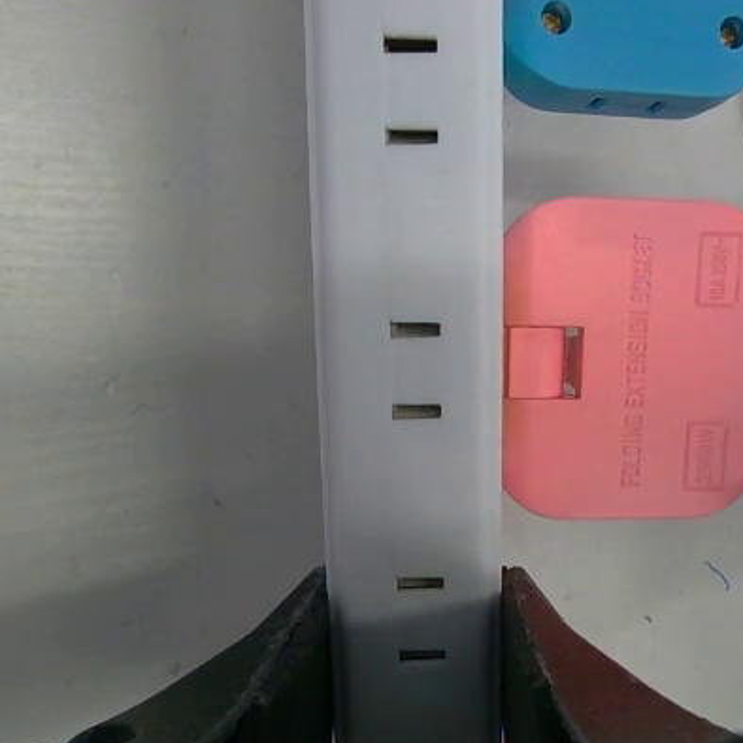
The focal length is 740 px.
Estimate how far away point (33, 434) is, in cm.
14.7
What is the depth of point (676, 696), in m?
0.298
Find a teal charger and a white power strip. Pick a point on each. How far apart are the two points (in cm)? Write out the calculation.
Teal charger: at (651, 57), depth ≈ 13.9 cm
White power strip: at (404, 80), depth ≈ 10.9 cm
Offset across the image ≈ 4.9 cm
Depth offset = 13.9 - 10.9 = 3.0 cm
Total distance = √(offset across the image² + depth offset²) = √(4.9² + 3.0²) = 5.7 cm
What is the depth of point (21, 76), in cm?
13.8
